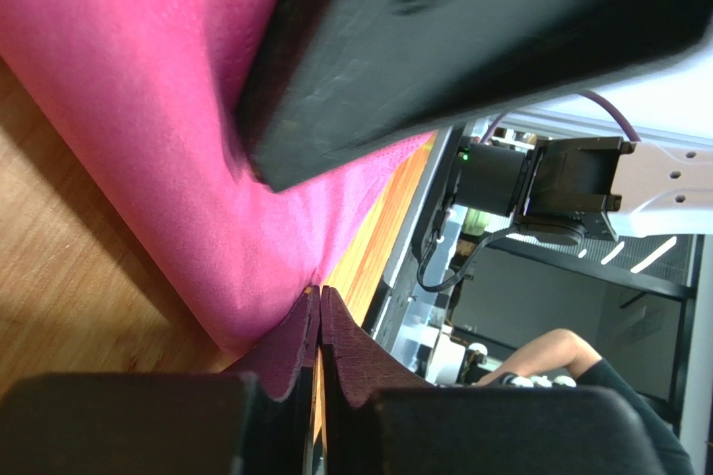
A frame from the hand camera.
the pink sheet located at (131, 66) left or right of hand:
left
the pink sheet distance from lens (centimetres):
5
